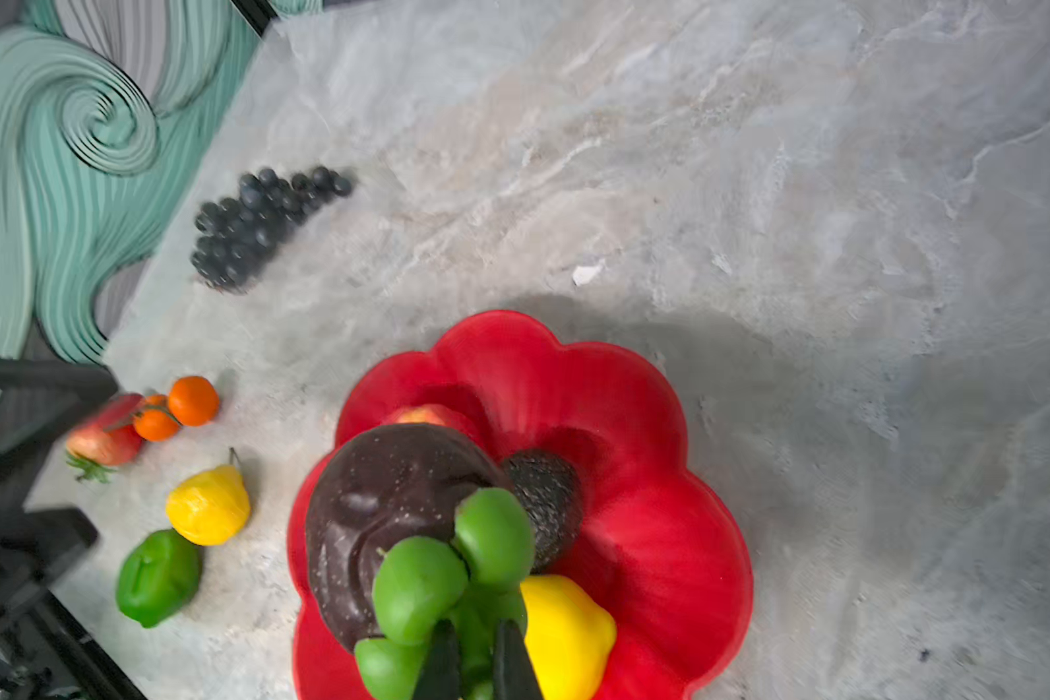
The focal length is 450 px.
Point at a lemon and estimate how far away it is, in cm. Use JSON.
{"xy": [568, 638], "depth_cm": 19.9}
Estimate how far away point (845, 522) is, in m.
0.219
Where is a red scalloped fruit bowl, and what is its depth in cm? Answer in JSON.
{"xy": [586, 402], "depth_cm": 25.9}
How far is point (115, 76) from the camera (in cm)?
54.3
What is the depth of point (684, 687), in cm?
18.3
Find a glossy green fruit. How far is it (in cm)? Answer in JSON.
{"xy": [419, 586], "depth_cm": 9.0}
